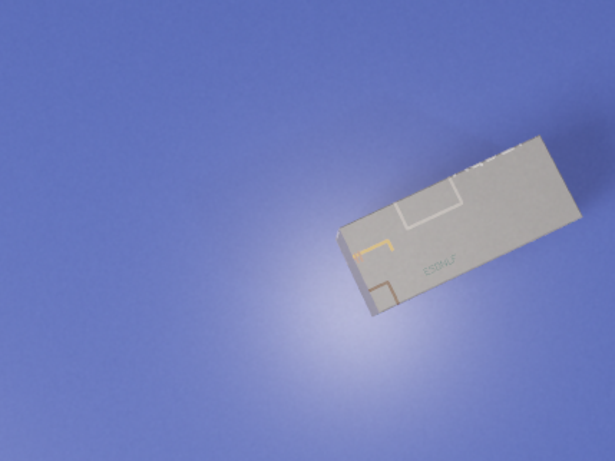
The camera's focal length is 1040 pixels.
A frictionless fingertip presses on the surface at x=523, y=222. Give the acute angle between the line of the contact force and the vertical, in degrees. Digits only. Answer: 0
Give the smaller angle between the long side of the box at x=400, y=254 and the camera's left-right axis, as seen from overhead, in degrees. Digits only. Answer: 25
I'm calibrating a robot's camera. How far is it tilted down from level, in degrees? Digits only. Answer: 83
